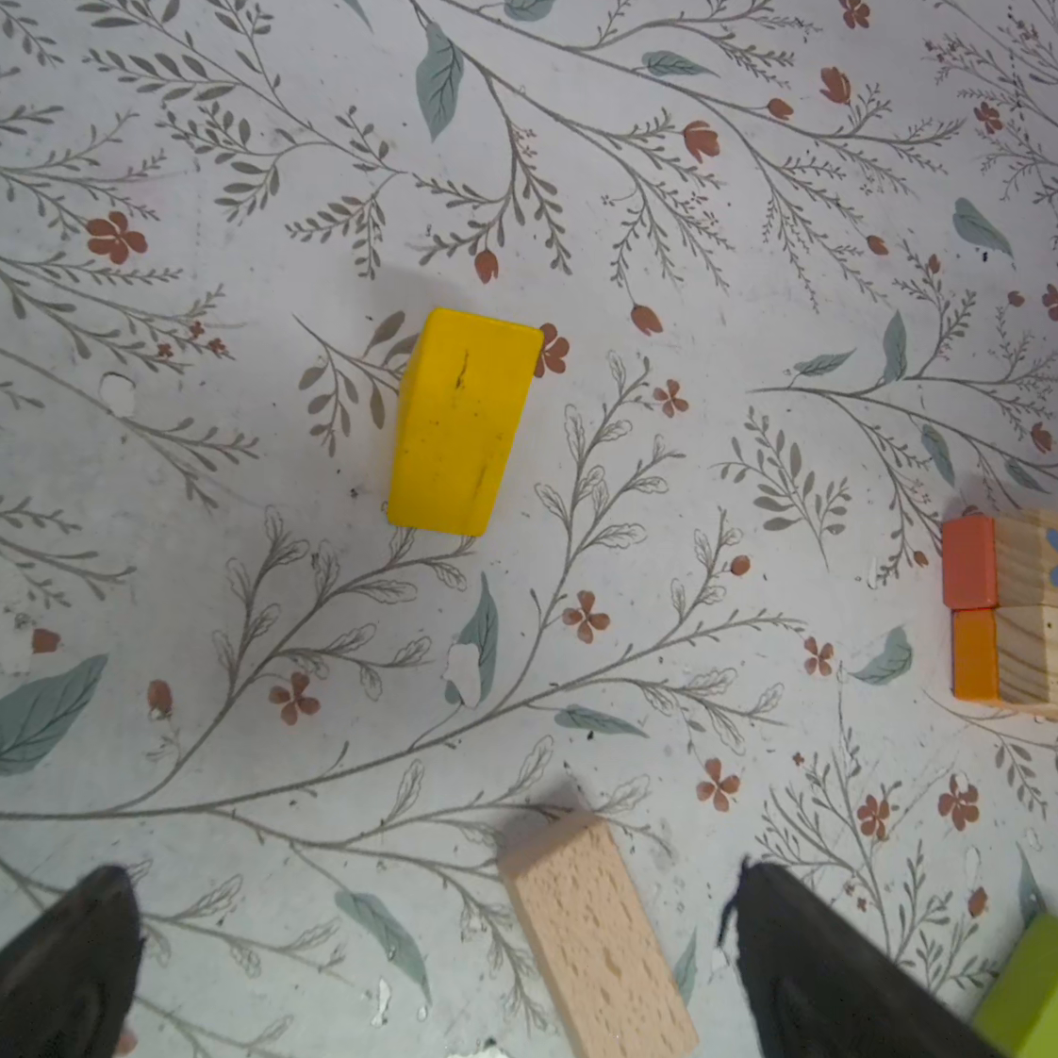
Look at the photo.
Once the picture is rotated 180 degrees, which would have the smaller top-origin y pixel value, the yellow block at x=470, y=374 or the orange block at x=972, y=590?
The orange block
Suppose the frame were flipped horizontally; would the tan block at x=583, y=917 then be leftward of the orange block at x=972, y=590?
No
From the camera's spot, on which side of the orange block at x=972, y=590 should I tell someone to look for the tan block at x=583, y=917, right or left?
Left
